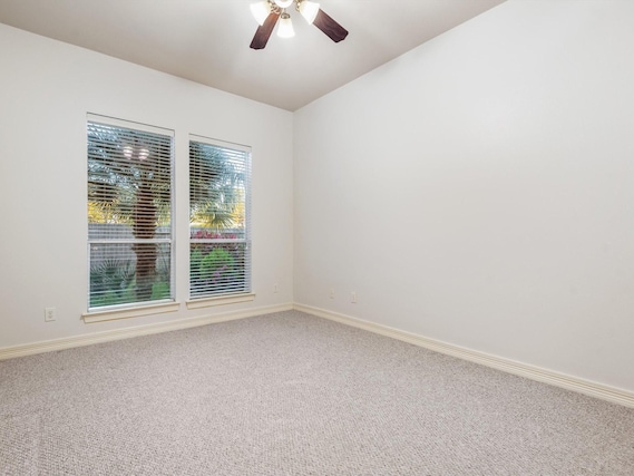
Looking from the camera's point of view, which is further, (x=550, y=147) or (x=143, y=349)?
(x=143, y=349)

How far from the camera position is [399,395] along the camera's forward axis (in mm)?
2178

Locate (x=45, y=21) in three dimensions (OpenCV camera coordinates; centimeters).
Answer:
(-225, -179, 274)

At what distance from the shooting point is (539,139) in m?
2.43

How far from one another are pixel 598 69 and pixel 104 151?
4.05m

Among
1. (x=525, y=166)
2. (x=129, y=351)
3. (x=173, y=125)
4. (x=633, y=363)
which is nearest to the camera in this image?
(x=633, y=363)

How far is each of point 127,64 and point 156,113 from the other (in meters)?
0.51

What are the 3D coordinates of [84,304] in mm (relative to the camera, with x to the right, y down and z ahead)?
(-2201, 632, 3138)

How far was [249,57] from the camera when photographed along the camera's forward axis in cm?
331

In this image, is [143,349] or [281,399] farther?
[143,349]

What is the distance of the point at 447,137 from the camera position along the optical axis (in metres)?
2.98

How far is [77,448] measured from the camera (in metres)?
1.57

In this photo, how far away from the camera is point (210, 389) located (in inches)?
87.4

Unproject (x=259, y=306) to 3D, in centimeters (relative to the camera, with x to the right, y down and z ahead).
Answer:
(-76, 89, 442)

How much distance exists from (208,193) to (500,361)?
3.40m

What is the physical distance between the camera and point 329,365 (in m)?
2.68

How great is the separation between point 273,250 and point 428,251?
215 cm

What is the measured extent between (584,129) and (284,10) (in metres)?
2.26

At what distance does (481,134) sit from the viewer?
2.75 m

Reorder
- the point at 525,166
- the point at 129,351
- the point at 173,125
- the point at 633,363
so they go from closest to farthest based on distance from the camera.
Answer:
1. the point at 633,363
2. the point at 525,166
3. the point at 129,351
4. the point at 173,125

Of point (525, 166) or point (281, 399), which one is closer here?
point (281, 399)

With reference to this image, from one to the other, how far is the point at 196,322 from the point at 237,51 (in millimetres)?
2893

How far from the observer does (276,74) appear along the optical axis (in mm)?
3636
